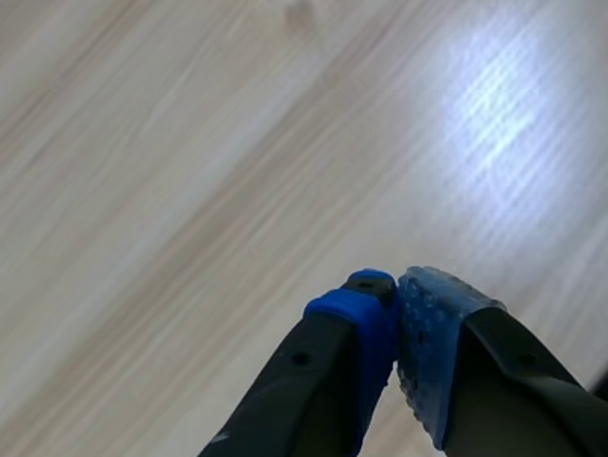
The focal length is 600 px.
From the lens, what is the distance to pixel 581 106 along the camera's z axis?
0.26 metres

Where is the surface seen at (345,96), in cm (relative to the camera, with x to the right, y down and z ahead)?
(2.2, -6.9, 31.6)

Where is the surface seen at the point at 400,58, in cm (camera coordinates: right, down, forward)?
(5.0, -8.8, 31.1)

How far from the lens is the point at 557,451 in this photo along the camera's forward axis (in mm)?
70

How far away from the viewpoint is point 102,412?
0.30 metres

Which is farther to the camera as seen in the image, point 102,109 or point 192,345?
point 102,109

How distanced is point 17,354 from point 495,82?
0.959 feet

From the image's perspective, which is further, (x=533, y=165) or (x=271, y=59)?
(x=271, y=59)

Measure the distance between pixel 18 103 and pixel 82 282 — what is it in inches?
6.97

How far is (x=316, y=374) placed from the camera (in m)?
0.09

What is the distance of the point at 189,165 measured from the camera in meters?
0.34

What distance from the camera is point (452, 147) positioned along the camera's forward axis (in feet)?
0.90

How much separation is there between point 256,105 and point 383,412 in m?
0.19

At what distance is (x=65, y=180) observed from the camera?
38.6cm

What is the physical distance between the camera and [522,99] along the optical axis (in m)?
0.27

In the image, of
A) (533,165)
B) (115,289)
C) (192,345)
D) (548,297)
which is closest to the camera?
(548,297)

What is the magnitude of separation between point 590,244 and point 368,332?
160 mm

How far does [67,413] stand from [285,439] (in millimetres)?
272

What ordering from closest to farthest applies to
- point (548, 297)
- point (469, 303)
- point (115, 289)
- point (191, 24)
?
point (469, 303) < point (548, 297) < point (115, 289) < point (191, 24)

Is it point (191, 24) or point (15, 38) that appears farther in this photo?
point (15, 38)

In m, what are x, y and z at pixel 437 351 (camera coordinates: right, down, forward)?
(0.024, 0.022, 0.103)

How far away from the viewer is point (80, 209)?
1.207ft

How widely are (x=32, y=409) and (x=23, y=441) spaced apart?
0.02 meters
